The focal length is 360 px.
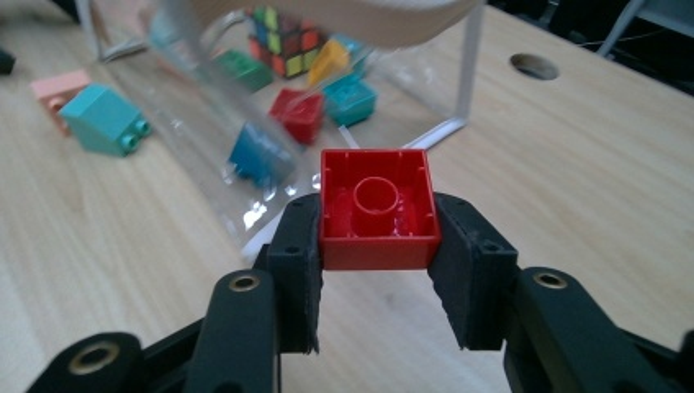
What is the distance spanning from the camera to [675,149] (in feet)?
0.961

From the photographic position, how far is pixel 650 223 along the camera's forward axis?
0.786 feet

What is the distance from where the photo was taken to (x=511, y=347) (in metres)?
0.070

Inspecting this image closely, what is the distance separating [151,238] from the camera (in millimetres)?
200

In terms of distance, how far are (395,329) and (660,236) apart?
0.637ft

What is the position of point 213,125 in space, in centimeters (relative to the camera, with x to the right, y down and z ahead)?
(-9.8, -5.2, 26.1)

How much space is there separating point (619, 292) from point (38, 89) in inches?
14.68

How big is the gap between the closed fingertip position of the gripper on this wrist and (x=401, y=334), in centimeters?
9.2

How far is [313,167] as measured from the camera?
0.237 meters

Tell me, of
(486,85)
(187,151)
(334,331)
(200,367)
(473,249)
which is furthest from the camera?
(486,85)

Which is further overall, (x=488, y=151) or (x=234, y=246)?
(x=488, y=151)

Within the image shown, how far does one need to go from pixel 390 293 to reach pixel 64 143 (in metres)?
0.236

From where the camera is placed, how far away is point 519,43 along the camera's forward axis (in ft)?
1.268

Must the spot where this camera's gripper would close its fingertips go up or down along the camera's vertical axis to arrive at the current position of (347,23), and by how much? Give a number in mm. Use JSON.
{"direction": "up", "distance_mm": 61}

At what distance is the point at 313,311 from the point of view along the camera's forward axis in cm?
7.6

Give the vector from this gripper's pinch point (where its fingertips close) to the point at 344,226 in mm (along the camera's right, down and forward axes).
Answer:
(-9, 2, -14)

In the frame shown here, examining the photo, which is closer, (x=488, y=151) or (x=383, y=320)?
(x=383, y=320)

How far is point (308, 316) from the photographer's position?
0.241ft

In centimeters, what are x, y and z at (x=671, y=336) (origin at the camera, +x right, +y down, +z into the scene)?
(17.4, 7.5, 19.0)

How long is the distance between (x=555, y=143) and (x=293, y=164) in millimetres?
209

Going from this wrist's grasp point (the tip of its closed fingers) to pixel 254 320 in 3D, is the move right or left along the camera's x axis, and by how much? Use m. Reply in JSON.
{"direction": "left", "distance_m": 0.024}

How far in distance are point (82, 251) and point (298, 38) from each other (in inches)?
8.21

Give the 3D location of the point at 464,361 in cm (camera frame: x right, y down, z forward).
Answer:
(5.7, 8.0, 17.2)

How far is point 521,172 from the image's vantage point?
10.20 inches

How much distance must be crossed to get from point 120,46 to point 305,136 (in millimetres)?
193

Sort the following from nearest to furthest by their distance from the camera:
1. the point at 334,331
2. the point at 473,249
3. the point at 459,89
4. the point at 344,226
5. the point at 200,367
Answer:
the point at 200,367 → the point at 473,249 → the point at 344,226 → the point at 334,331 → the point at 459,89

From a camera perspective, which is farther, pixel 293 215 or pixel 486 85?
pixel 486 85
